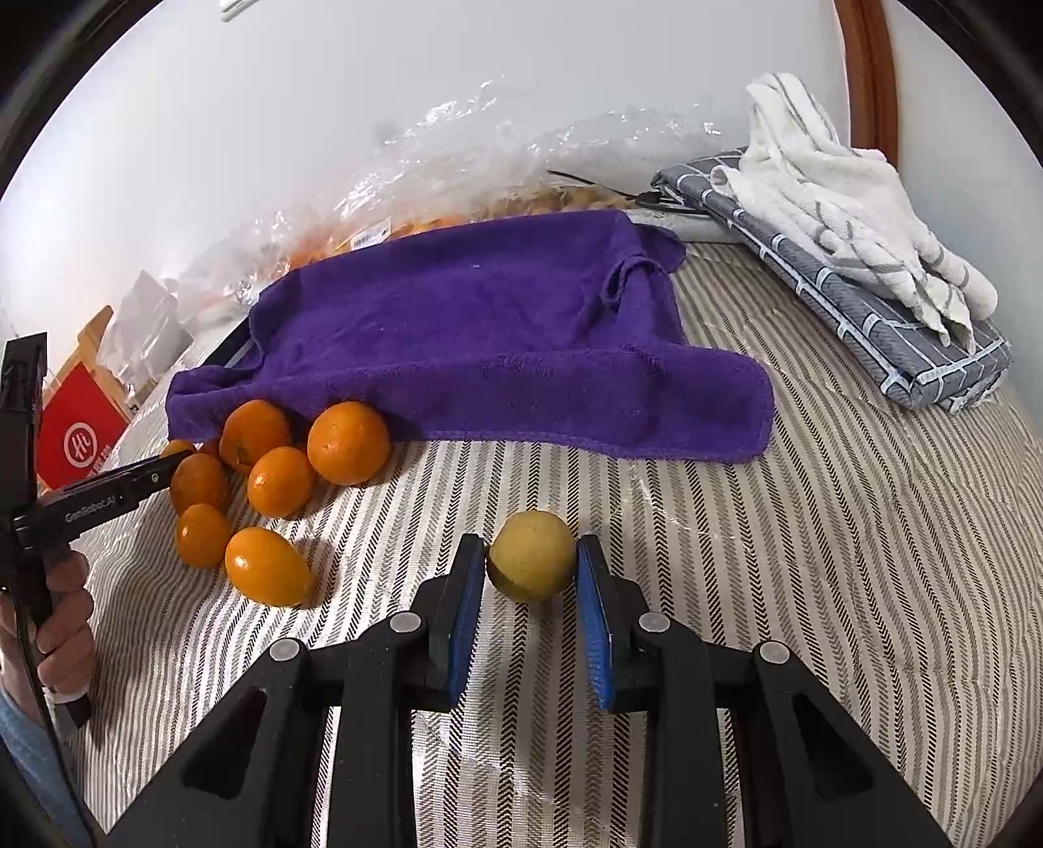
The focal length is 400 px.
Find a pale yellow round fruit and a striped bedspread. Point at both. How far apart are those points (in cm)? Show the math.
Pale yellow round fruit: pixel (532, 555), depth ≈ 10.4 cm
Striped bedspread: pixel (815, 588), depth ≈ 10.5 cm
Difference in the image plane ≈ 9.9 cm
Depth difference = 10.5 − 10.4 = 0.1 cm
Straight-line distance = √(difference in the image plane² + depth difference²) = √(9.9² + 0.1²) = 9.9 cm
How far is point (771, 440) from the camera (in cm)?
15.0
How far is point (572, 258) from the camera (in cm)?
27.2
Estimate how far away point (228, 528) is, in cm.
15.5
